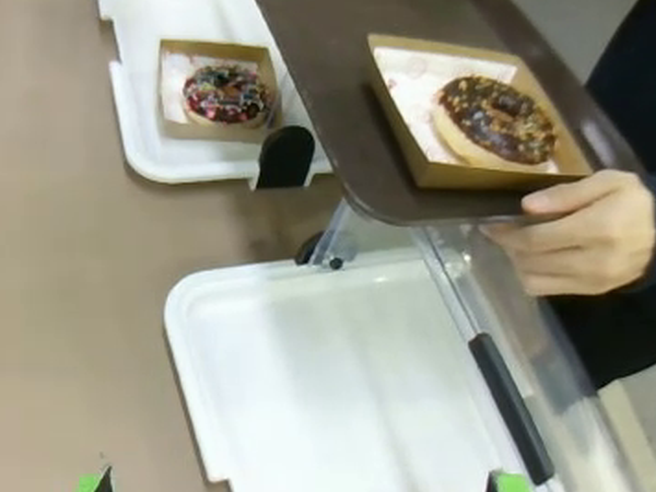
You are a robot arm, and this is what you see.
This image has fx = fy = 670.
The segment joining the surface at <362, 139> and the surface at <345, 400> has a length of 23.1 cm.
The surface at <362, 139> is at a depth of 43.9 cm.
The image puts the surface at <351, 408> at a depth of 55.0 cm.
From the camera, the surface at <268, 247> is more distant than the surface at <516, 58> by 10.6 cm.
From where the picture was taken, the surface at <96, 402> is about 49.4 cm away.
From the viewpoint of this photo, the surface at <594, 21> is 343.1 cm away.
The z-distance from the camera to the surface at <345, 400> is 55.3 cm.
